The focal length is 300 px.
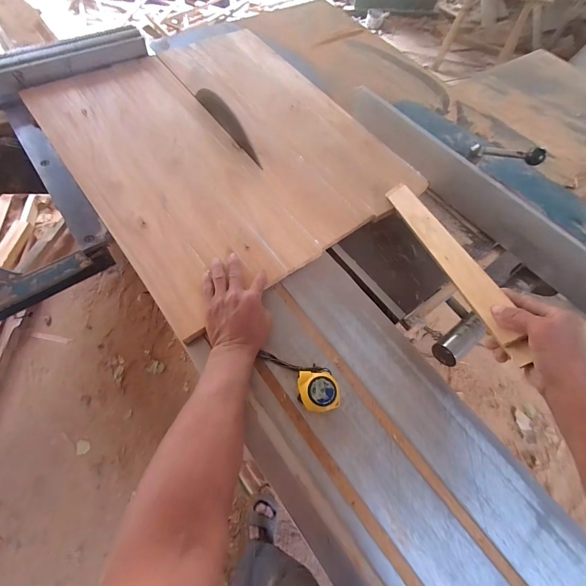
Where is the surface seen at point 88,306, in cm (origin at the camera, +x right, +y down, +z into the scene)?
(-96.4, 6.2, 142.8)

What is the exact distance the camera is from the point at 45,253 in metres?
1.502

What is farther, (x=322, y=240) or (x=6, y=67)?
(x=6, y=67)

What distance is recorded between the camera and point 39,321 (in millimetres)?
1400

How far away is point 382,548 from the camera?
1.277 ft

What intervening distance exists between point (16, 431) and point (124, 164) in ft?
4.237

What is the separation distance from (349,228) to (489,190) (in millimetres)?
279

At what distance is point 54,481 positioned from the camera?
1131 mm

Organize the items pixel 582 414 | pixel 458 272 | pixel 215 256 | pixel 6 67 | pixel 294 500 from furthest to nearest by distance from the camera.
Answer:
pixel 6 67 > pixel 215 256 > pixel 458 272 > pixel 294 500 > pixel 582 414

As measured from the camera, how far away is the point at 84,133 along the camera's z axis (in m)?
0.632

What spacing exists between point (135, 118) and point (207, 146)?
0.177 metres

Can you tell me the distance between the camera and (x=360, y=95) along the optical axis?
697 millimetres

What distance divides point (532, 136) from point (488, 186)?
38.9 cm

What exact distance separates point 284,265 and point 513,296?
0.340 meters

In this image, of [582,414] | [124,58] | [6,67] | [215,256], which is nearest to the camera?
[582,414]

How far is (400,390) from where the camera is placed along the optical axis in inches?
18.77

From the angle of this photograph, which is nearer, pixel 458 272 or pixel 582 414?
pixel 582 414

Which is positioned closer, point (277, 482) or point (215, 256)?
point (277, 482)

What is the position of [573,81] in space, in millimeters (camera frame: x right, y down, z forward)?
(911, -688, 987)

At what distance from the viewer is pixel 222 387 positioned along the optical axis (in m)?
0.362

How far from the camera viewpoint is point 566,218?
598 millimetres

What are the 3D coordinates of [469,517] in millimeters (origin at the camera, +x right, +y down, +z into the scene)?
(241, 307, 414)

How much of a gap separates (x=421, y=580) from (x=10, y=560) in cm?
140.9
